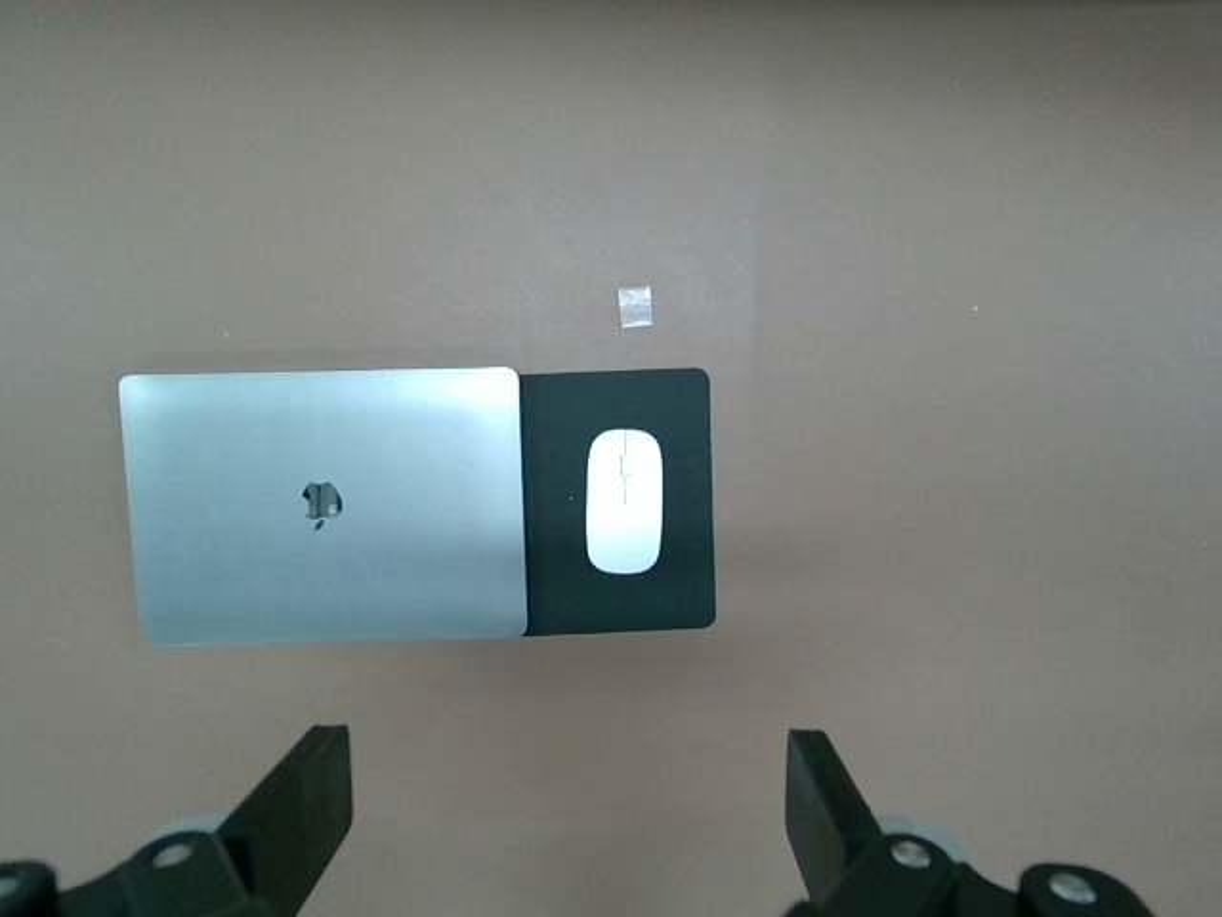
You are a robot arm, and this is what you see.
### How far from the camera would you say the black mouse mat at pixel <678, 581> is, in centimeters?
Maybe 58.9 cm.

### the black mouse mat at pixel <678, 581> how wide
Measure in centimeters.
14.5 cm

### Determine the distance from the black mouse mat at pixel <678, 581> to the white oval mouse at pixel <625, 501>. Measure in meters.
Looks like 0.077 m.

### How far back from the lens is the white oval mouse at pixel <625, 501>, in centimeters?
I'd say 58.1 cm.

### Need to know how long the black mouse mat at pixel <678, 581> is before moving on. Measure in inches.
Somewhere around 8.2 in.

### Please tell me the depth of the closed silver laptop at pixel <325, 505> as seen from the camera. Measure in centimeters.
Somewhere near 56.5 cm.

